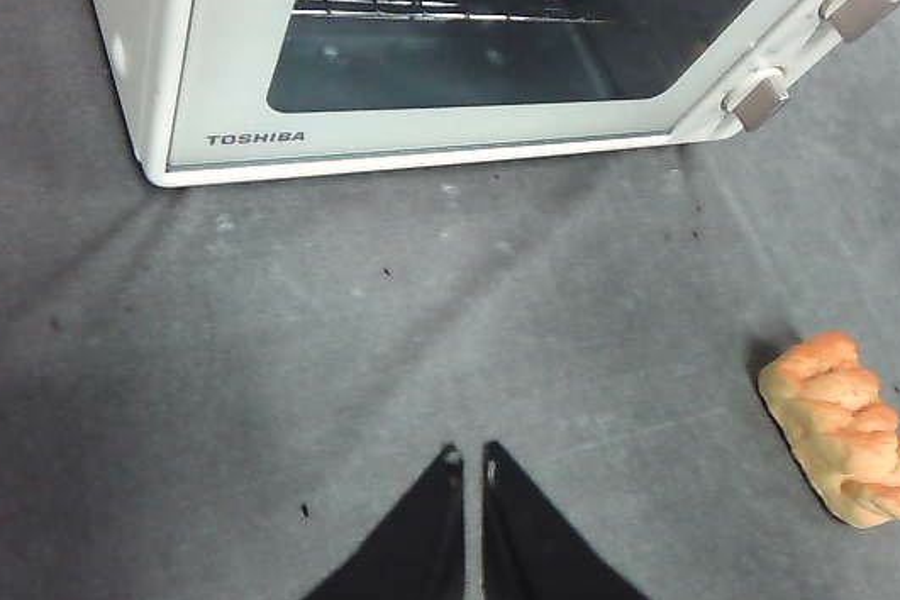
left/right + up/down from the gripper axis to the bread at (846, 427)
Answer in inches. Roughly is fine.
right 8 in; down 6 in
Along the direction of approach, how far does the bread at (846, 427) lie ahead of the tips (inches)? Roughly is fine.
about 9 in
